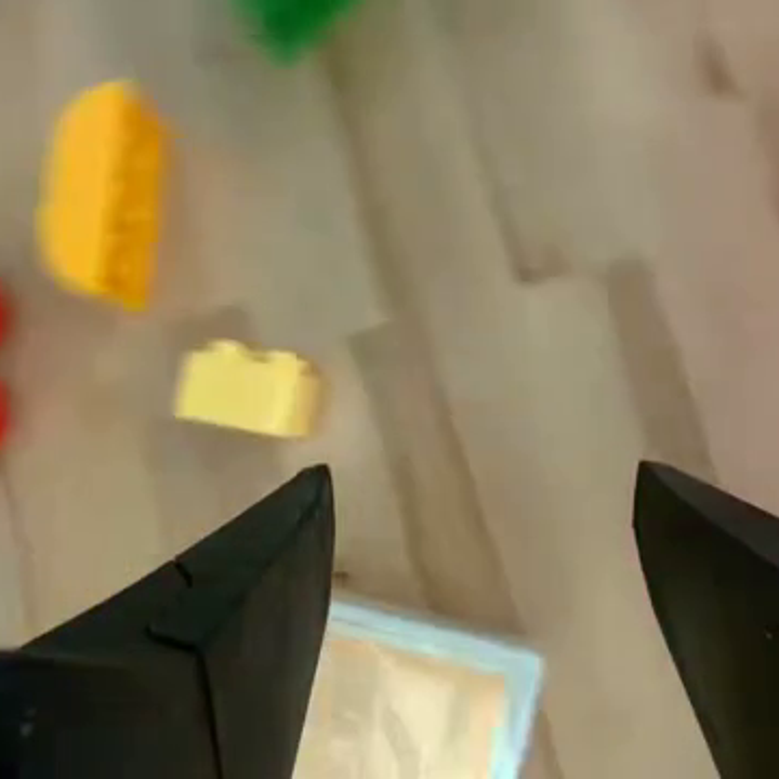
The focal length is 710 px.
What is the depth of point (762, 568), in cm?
7.2
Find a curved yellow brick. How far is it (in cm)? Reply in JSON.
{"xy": [104, 165], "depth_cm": 20.2}
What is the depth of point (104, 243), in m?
0.202
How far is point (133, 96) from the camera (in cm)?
20.8
